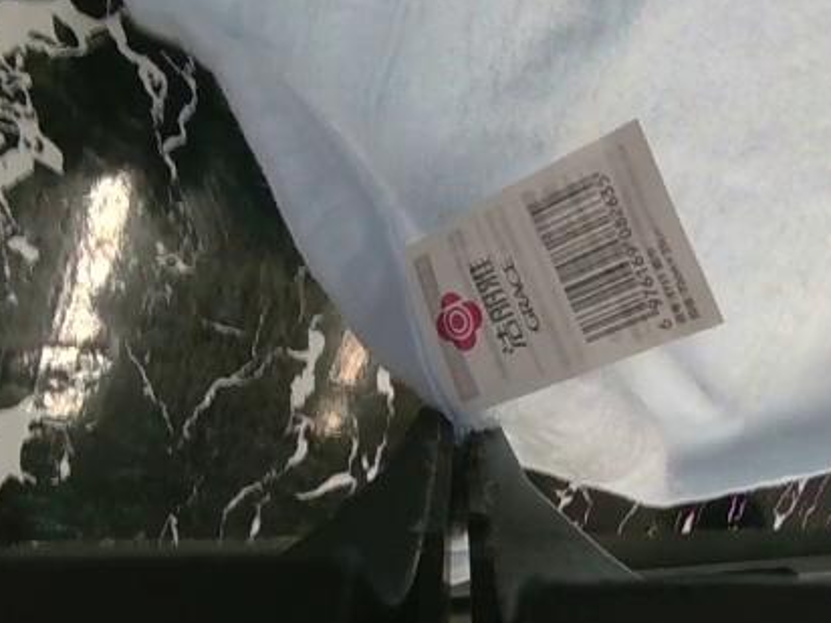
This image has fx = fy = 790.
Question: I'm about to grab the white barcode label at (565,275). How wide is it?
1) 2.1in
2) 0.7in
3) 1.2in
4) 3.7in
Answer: 1)

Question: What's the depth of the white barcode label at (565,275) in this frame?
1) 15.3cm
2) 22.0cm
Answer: 1)

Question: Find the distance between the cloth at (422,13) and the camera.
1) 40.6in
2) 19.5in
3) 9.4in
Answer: 3)

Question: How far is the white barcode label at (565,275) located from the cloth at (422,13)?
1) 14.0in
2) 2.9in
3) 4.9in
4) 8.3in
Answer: 3)

